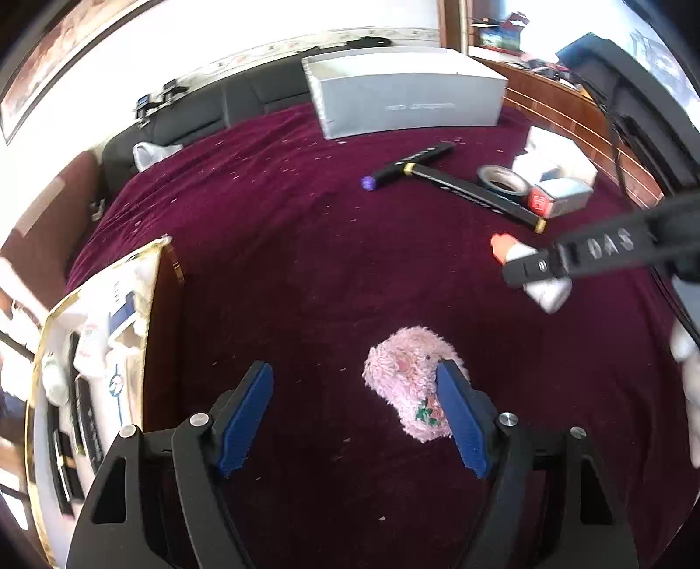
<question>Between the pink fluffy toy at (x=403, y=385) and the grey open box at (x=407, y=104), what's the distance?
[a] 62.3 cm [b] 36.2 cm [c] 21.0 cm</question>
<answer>b</answer>
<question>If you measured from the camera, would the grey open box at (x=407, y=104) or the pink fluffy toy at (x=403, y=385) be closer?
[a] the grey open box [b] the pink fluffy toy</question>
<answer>b</answer>
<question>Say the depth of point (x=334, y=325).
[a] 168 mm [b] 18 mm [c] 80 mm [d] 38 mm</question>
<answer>a</answer>
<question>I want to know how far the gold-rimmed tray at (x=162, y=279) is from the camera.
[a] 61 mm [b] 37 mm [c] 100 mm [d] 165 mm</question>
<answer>d</answer>
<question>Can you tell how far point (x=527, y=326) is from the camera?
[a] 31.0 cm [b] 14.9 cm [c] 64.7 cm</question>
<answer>b</answer>
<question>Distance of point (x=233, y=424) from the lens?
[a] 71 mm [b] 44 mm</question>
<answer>a</answer>
